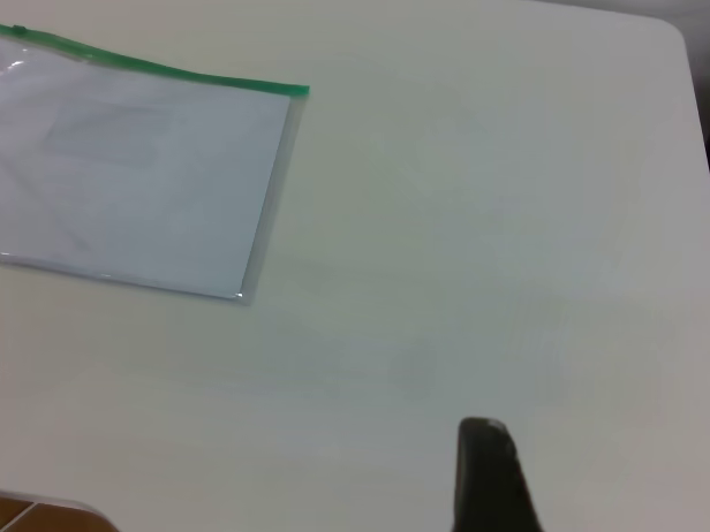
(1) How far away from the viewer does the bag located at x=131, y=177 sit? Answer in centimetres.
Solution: about 57.5 cm
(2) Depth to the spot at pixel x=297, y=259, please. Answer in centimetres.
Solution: about 54.6 cm
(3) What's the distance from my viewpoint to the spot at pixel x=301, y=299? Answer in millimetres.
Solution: about 527 mm
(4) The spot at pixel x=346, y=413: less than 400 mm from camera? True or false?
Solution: false
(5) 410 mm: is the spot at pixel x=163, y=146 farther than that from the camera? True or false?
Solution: true
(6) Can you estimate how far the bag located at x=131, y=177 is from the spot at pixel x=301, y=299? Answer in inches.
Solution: about 7.0 in
